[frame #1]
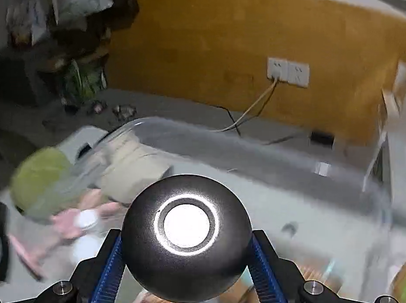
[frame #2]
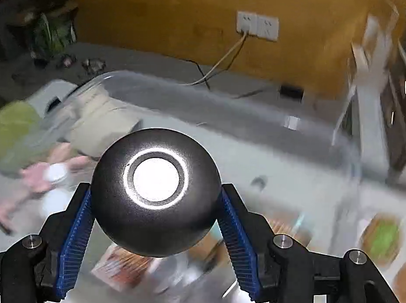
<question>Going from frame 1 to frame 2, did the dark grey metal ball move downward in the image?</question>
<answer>No</answer>
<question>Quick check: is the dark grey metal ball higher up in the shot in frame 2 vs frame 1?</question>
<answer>Yes</answer>
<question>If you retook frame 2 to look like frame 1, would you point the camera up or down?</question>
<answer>Up</answer>
